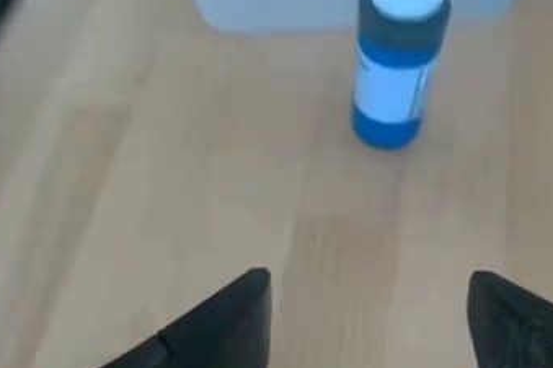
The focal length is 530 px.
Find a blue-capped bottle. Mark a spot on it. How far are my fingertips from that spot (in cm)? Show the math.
Where the fingertips would meet: pixel (373, 301), depth ≈ 10.9 cm
Blue-capped bottle: pixel (405, 0), depth ≈ 18.2 cm
Forward = object depth - fingertip depth = 18.2 - 10.9 = 7.3 cm
Right of the fingertips ≈ 1.8 cm
Down from the fingertips ≈ -9.2 cm
Distance = sqrt(forward^2 + right^2 + down^2) = sqrt(7.3^2 + 1.8^2 + (-9.2)^2) = 11.9 cm
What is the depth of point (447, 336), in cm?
21.8
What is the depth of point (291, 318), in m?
0.222
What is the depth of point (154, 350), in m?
0.071
